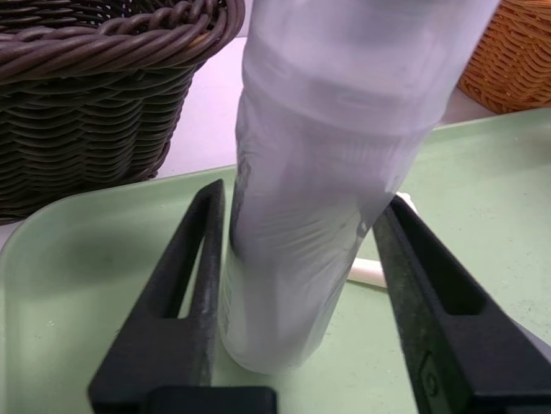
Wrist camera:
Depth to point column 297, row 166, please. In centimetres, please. ~9.0 cm
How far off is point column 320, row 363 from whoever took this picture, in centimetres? ~15.2 cm
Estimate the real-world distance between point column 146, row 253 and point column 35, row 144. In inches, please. ~2.5 in
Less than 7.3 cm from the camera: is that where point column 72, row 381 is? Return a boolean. False
